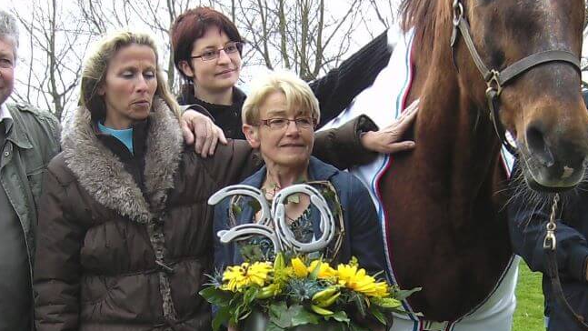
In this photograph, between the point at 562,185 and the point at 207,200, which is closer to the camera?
the point at 562,185

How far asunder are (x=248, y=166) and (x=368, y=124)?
1.53ft

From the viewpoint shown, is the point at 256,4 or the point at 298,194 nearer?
the point at 298,194

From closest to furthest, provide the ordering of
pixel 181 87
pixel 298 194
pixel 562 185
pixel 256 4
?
pixel 562 185, pixel 298 194, pixel 181 87, pixel 256 4

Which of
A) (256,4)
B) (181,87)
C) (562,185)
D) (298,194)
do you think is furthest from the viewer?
(256,4)

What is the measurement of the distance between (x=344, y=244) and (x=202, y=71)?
123cm

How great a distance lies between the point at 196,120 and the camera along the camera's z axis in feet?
9.80

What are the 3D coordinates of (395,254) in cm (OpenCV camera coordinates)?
(35, 31, 280)

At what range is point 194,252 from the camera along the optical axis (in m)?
2.77

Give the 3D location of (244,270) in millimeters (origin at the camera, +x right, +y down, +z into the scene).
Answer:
(-140, 300, 2354)

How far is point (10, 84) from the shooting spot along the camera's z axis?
9.60 ft

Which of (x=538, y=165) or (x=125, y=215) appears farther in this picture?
(x=125, y=215)

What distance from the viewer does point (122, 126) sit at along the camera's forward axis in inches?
115

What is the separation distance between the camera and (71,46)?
23.2 meters

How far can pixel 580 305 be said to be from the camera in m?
2.40

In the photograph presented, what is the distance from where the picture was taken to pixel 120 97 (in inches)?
111

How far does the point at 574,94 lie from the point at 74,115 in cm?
171

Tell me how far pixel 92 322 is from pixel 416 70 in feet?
4.70

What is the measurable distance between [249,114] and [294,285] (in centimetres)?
65

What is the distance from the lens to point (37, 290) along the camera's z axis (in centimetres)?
270

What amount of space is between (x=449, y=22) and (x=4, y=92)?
1.54m

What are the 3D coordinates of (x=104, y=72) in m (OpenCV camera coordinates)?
(-0.63, -0.31, 2.84)

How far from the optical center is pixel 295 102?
2.58m
